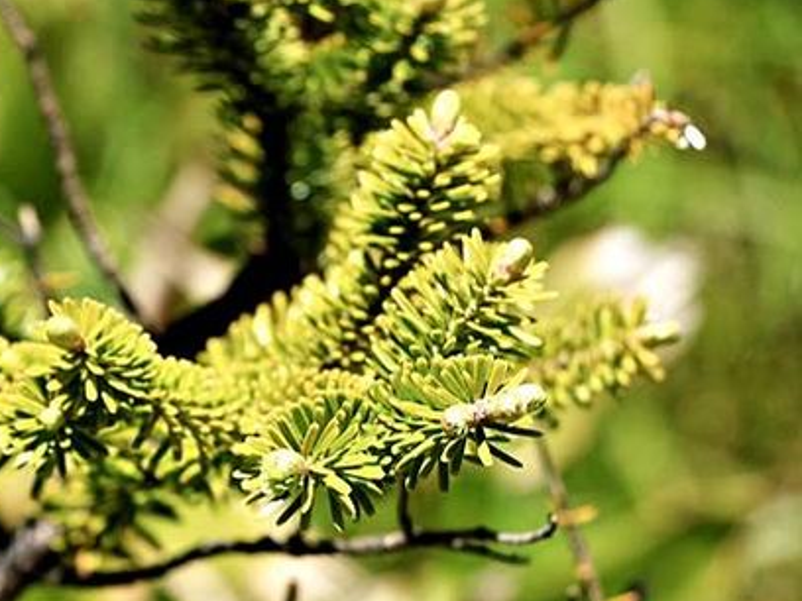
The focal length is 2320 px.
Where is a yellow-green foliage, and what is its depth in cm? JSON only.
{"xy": [260, 382], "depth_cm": 52.2}
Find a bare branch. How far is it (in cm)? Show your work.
Location: (323, 548)
Edge pixels: (56, 576), (555, 529)
Size in pixels = √((555 - 56)² + (576 - 529)²) = 501 px
True size ≈ 12.4 cm
Distance = focal length × true size / size in pixels = 2320 × 12.4 / 501 = 57.4 cm
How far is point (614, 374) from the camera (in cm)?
55.5
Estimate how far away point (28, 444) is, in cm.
49.1
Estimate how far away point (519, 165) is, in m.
0.603
